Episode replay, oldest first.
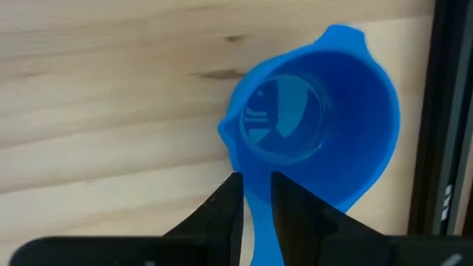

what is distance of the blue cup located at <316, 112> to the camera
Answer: 0.165 m
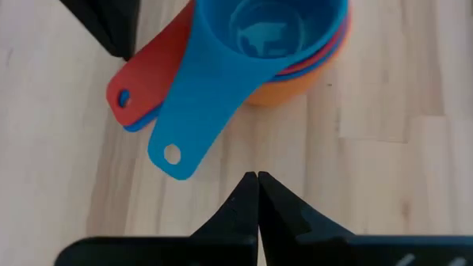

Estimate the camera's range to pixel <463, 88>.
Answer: 0.179 m
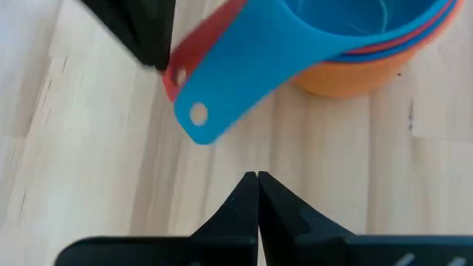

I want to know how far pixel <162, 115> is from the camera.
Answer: 0.182 m
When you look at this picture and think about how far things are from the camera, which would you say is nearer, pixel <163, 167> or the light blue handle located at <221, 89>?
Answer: the light blue handle located at <221, 89>
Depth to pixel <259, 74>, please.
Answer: 0.106 m
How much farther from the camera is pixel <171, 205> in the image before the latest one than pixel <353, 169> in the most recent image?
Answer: 0.025 m
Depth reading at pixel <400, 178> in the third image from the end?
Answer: 0.197 m
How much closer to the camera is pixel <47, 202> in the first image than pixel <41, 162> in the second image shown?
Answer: 0.033 m
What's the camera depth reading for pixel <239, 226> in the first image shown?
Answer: 0.072 m
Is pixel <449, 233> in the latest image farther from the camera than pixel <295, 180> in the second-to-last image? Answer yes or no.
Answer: no
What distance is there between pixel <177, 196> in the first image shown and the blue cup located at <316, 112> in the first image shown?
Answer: 0.105 m
